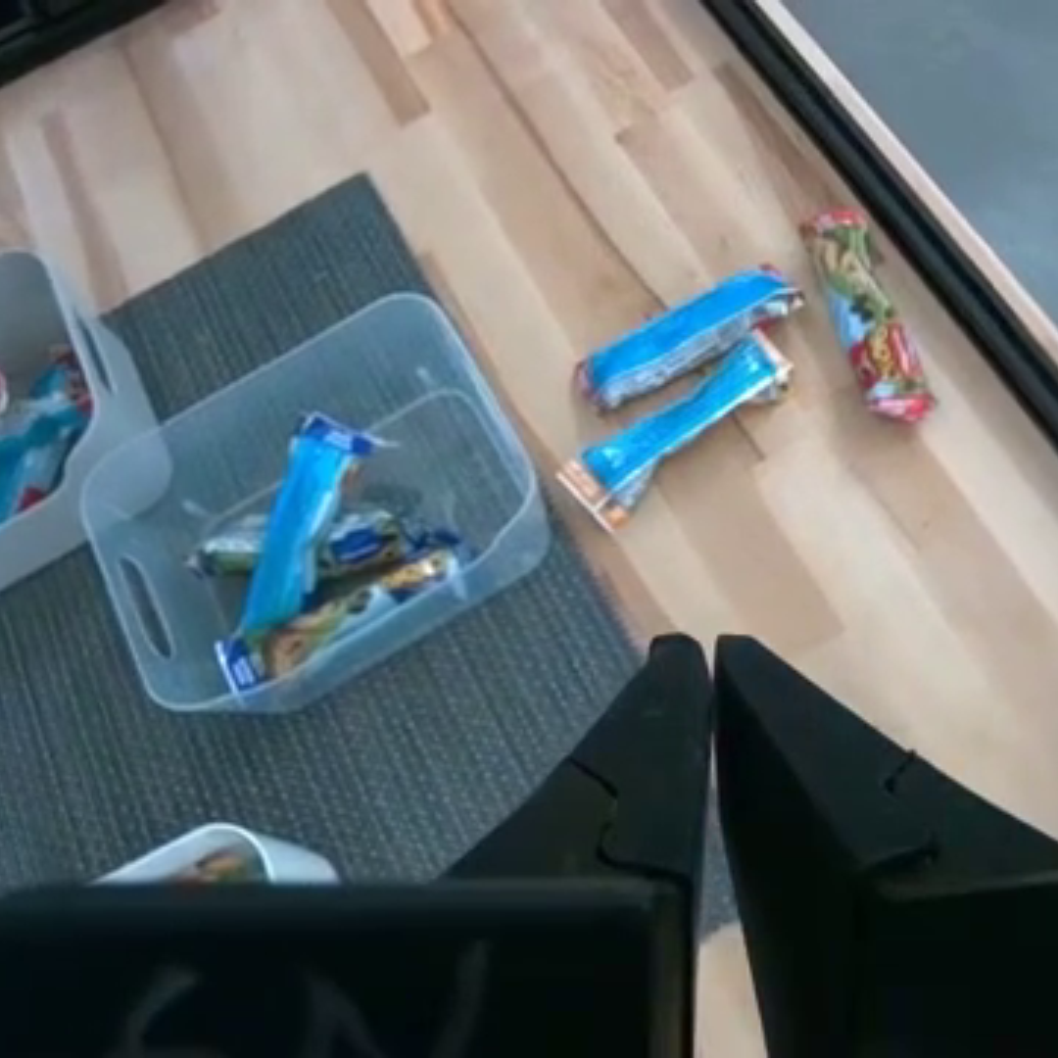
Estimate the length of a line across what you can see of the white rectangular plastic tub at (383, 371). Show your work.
Actual span: about 15.3 cm
Edges: (230, 385), (383, 656)
Apparent span = sqrt((383 - 230)^2 + (656 - 385)^2) = 311 px
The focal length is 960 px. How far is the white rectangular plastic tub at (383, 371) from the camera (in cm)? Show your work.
Distance = focal length * actual span / apparent span = 960 * 15.3 / 311 = 47.2 cm
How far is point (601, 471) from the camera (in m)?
0.491
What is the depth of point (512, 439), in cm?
45.5
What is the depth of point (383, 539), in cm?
48.3
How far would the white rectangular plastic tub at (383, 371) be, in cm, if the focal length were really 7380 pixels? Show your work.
Distance = focal length * actual span / apparent span = 7380 * 15.3 / 311 = 363.1 cm
